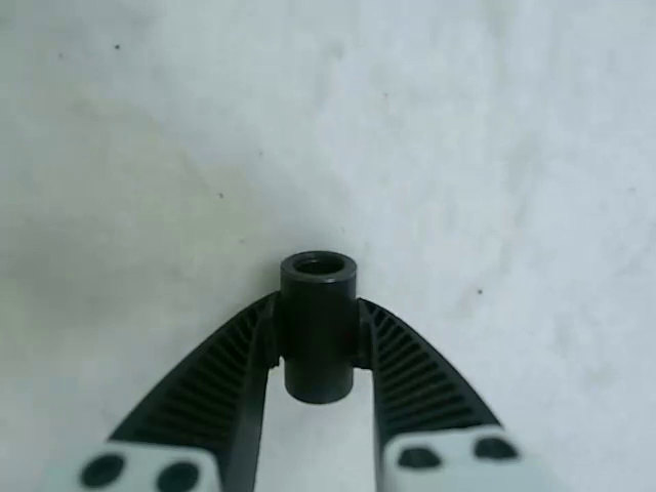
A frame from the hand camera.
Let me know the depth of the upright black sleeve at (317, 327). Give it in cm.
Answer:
Depth: 11.5 cm.
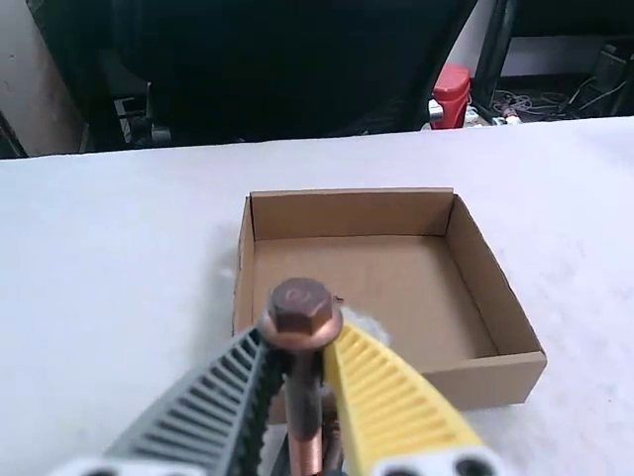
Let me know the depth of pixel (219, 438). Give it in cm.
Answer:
Depth: 8.4 cm.
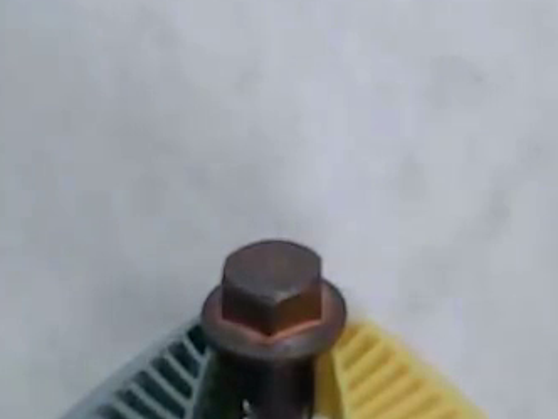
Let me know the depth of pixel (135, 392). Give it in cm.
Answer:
Depth: 10.5 cm.
